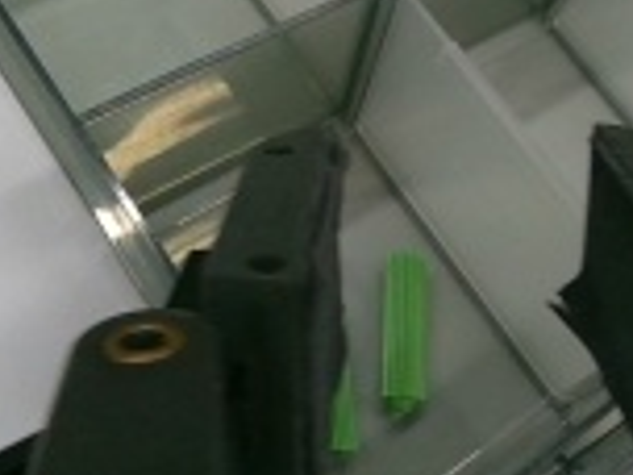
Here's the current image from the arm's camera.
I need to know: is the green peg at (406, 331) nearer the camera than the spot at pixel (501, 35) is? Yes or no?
yes
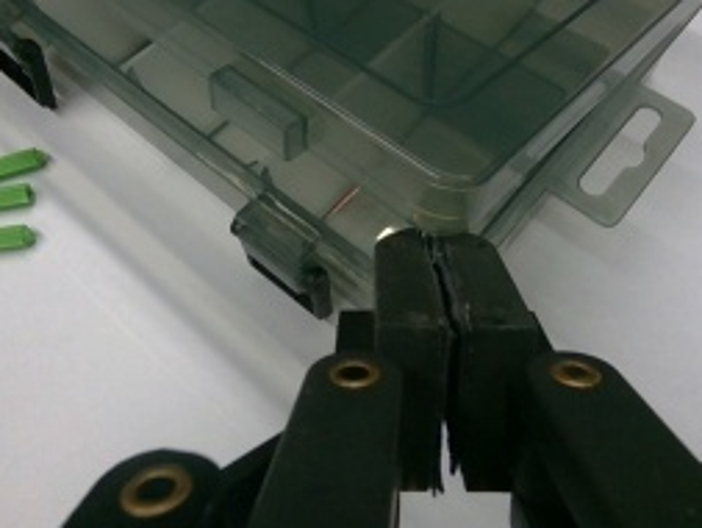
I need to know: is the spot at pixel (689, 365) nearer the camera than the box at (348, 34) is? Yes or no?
yes
